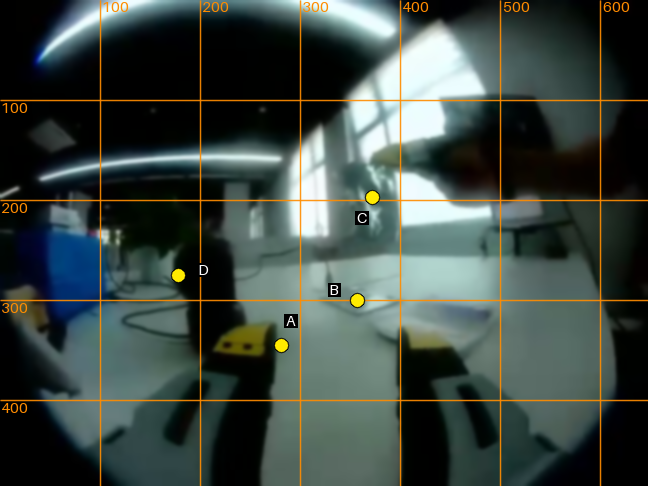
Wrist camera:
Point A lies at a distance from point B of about 23.1 centimeters.
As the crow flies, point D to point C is 26.9 centimeters.
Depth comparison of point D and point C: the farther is point C.
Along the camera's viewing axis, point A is 25.3 centimeters out.
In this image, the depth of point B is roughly 45.0 centimeters.
